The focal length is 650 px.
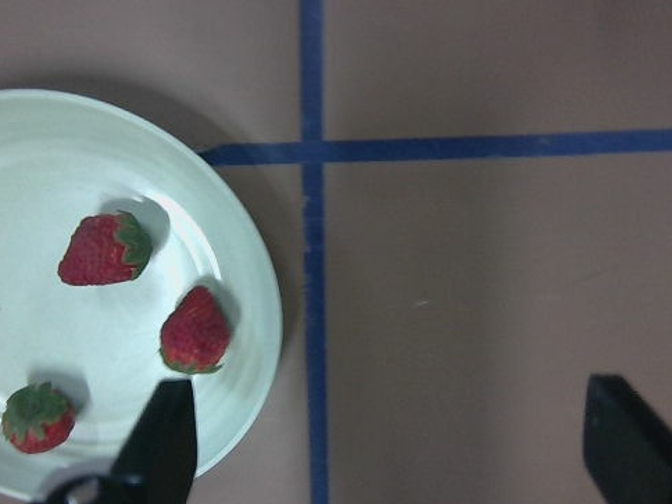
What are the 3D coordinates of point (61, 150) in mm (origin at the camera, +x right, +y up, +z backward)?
(-124, 46, -295)

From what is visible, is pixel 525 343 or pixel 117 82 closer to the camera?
pixel 117 82

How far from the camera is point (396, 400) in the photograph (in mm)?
337

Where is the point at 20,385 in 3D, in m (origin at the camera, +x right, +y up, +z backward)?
(-0.162, -0.069, -0.336)

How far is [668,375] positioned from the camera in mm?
327

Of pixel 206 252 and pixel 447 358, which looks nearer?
pixel 206 252

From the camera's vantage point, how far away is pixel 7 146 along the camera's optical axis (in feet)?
0.965

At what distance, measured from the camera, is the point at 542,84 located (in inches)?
11.15

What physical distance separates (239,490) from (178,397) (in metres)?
0.247

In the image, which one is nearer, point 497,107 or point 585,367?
point 497,107

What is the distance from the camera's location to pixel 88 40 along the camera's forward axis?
0.285 meters

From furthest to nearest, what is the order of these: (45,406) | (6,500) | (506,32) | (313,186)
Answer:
(6,500) → (45,406) → (313,186) → (506,32)

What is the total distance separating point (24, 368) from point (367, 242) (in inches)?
7.36

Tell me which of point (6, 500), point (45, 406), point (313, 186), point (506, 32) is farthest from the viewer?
point (6, 500)

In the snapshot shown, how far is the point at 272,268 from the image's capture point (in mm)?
299

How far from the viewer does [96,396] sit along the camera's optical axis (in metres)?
0.337

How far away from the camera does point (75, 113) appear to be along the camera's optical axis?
0.278m

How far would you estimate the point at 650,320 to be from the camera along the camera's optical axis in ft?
1.041

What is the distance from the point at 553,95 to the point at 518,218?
0.189 ft

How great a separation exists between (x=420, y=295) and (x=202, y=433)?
0.127 metres

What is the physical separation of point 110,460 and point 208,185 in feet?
0.530

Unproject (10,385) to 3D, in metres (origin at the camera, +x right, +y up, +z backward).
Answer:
(-0.167, -0.069, -0.336)

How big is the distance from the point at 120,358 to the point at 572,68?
25.6cm
